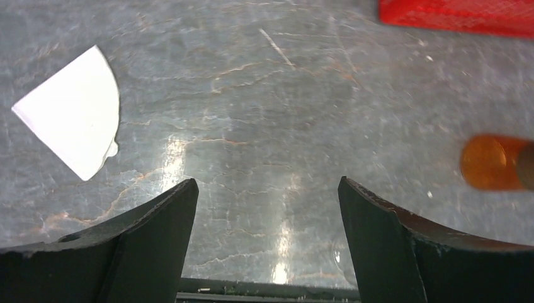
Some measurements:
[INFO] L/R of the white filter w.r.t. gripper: Left.
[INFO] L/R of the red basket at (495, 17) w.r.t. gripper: Right.
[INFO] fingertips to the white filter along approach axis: 15.8 centimeters.
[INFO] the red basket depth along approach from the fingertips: 26.8 centimeters.
